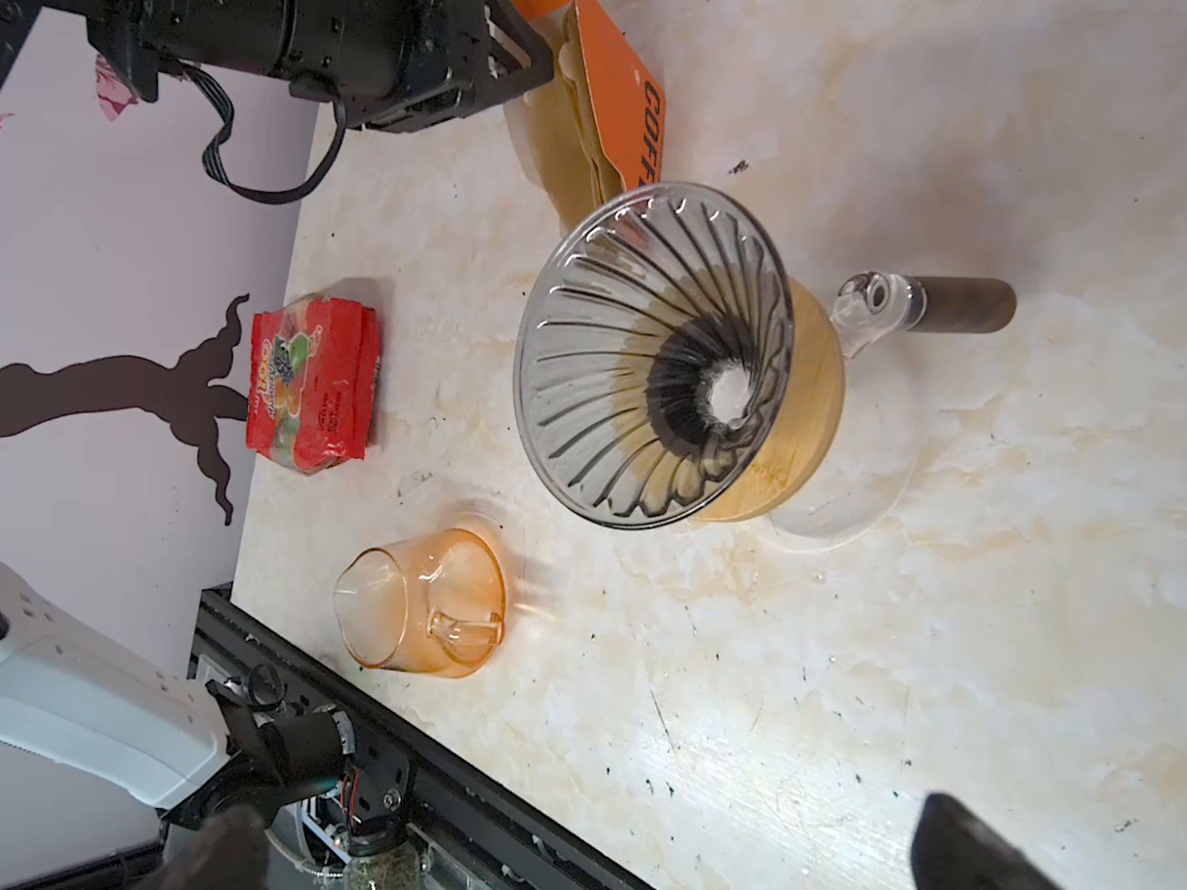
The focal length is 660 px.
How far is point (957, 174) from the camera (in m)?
0.331
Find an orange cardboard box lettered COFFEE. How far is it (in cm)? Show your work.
Location: (604, 95)
Opposite edges: (512, 126), (639, 59)
Apparent span = sqrt((639 - 512)^2 + (126 - 59)^2) = 144 px
Physical span: about 8.7 cm
Depth = focal length * physical span / apparent span = 660 * 8.7 / 144 = 39.9 cm
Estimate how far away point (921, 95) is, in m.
0.345
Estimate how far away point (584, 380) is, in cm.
26.2
